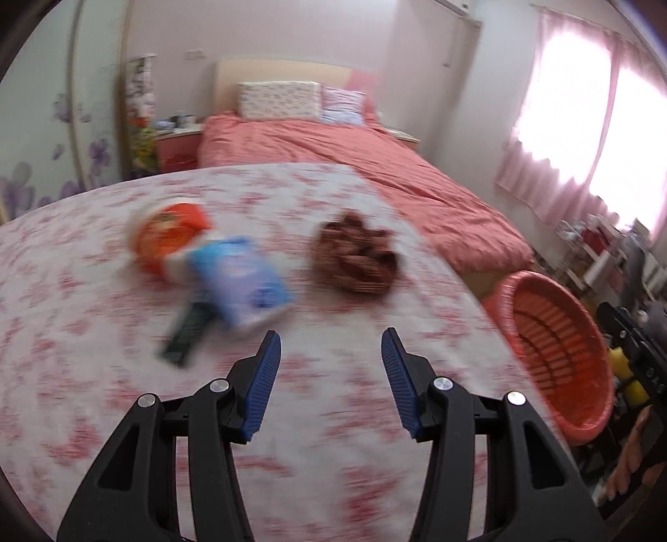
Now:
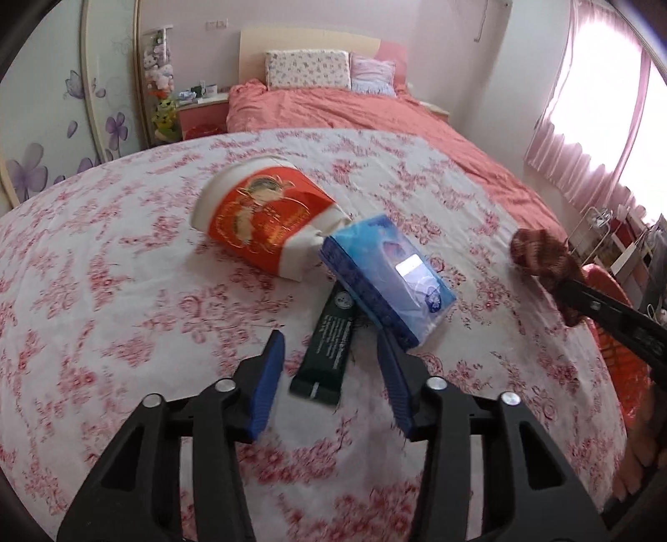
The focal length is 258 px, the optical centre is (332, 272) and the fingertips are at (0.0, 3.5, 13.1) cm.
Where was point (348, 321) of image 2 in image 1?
[205, 315]
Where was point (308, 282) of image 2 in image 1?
[194, 288]
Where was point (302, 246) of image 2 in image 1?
[179, 260]
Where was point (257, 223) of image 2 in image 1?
[159, 245]
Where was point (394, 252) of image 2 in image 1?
[235, 263]
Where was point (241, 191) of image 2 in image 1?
[153, 222]
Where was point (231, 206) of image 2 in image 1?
[147, 233]
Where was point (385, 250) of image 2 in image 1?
[224, 261]
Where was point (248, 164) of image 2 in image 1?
[162, 201]
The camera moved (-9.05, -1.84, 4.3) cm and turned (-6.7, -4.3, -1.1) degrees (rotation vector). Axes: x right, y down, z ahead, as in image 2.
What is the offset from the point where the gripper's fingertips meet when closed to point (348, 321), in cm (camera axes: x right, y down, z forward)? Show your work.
Match in image 1: (205, 315)
Lens distortion: too large to triangulate
Estimated depth: about 13.5 cm
Right of the camera = (x - centre x) * depth / focal length = (348 - 332) * 13.5 / 258 = 0.8 cm
Down from the camera = (y - centre y) * depth / focal length = (321 - 272) * 13.5 / 258 = 2.6 cm
Offset = (right, down, depth) - fingertips = (0.8, 2.6, 13.5) - (0.0, 3.5, 13.1) = (0.8, -0.9, 0.4) cm
Is that point where the fingertips would close? maybe
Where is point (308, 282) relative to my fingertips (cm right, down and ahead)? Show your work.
Match in image 1: (194, 288)
Lens distortion: too large to triangulate
Estimated depth: about 16.1 cm
Right of the camera = (x - centre x) * depth / focal length = (308 - 332) * 16.1 / 258 = -1.5 cm
Down from the camera = (y - centre y) * depth / focal length = (282 - 272) * 16.1 / 258 = 0.6 cm
Offset = (right, down, depth) - fingertips = (-1.5, 0.6, 16.1) - (0.0, 3.5, 13.1) = (-1.5, -2.9, 3.0) cm
Is that point where the fingertips would close? no
